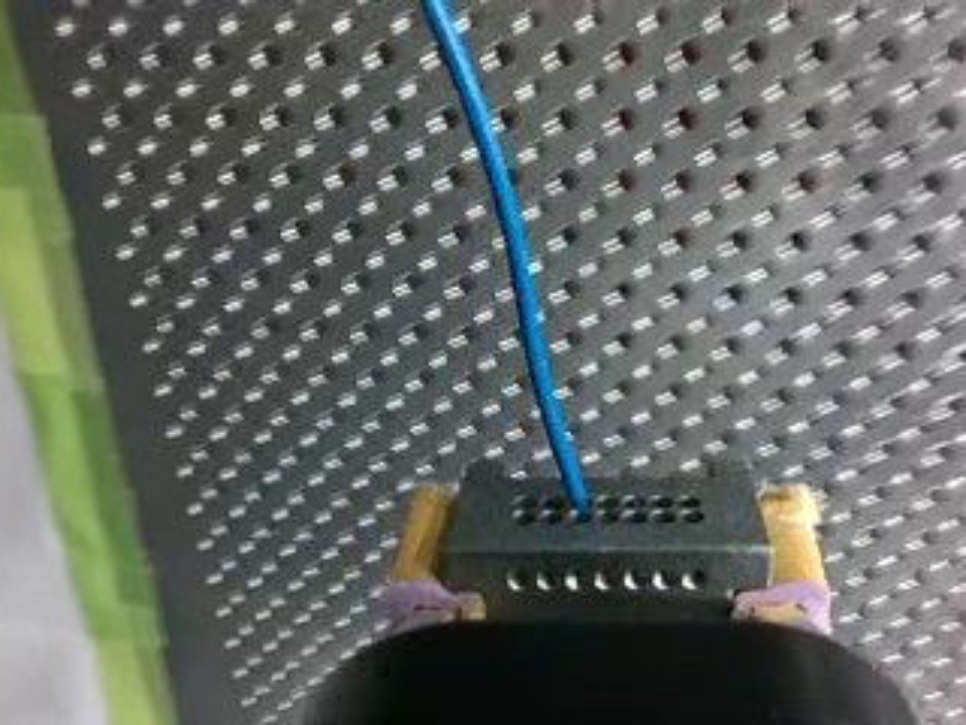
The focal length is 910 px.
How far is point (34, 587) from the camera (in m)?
0.445
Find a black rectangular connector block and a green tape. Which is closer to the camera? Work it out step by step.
Black rectangular connector block: pixel (605, 524), depth ≈ 10.7 cm
Green tape: pixel (31, 303), depth ≈ 36.4 cm
Compare the depths: 10.7 < 36.4
Closer to the camera: black rectangular connector block
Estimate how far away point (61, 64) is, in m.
0.313
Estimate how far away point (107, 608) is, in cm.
44.3
